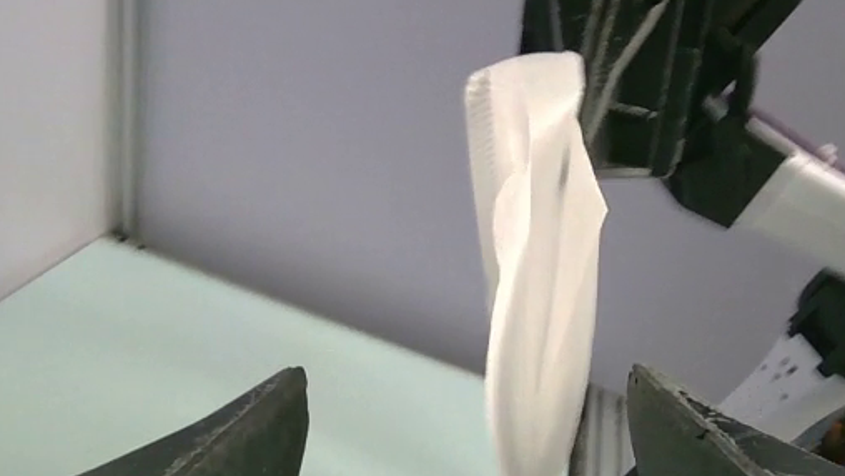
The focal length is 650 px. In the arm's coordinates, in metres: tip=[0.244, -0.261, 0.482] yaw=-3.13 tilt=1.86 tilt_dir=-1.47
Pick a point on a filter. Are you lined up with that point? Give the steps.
Filter: pixel (539, 273)
Spot straight below the gripper: (466, 380)
Error right in the picture: about 0.006 m
Error up in the picture: about -0.005 m, ignoring height (the point only appears above the landing spot because of the viewpoint)
Picture right, in the arm's axes = (cos(yaw), sin(yaw)) = (cos(-3.13), sin(-3.13)) = (-1.000, -0.012)
Picture up, in the arm's axes = (-sin(yaw), cos(yaw)) = (0.012, -1.000)
Move = error right * picture right + error up * picture up = 0.006 * (-1.000, -0.012) + (-0.005) * (0.012, -1.000) = (-0.006, 0.005) m
Target = tip + move = (0.244, -0.261) + (-0.006, 0.005) = (0.238, -0.256) m
Distance to move = sqrt((-0.006)^2 + 0.005^2) = 0.008 m
Lined up (within 0.02 m)? 0.008 < 0.02, so yes
